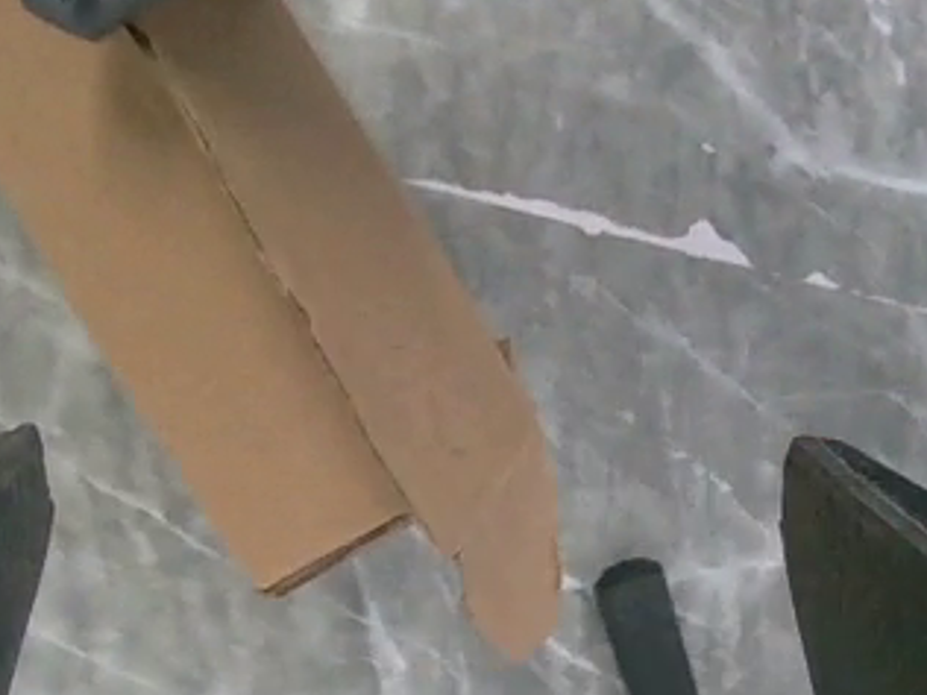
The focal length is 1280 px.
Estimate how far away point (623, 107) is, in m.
0.343
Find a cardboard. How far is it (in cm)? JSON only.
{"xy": [218, 277], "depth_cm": 20.2}
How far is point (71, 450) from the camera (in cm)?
28.9
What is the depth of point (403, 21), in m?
0.322
